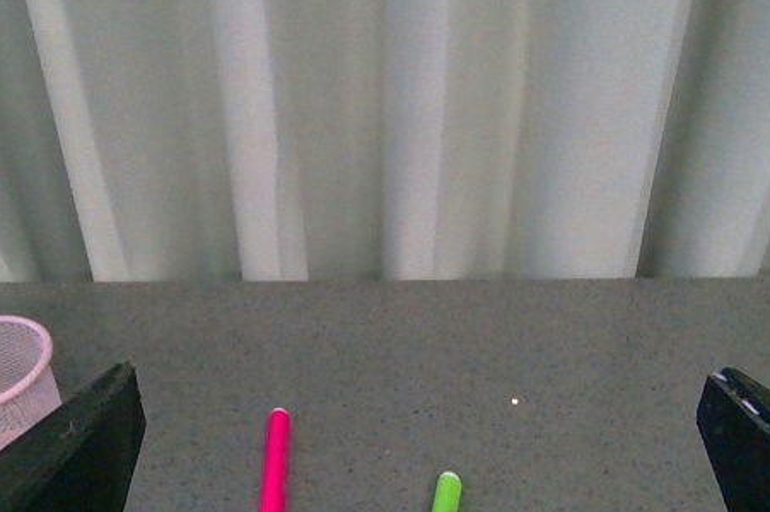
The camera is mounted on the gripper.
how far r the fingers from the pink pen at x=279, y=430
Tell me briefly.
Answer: Something like 38.0 cm.
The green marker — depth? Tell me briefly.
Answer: Roughly 41.1 cm from the viewpoint.
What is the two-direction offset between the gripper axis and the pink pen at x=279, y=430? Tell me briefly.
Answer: The gripper should go 5.9 cm left and 27.5 cm down.
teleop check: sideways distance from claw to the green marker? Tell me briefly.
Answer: Approximately 4.7 cm right.
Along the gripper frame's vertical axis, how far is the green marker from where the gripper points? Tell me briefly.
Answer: Shift 27.5 cm down to line up.
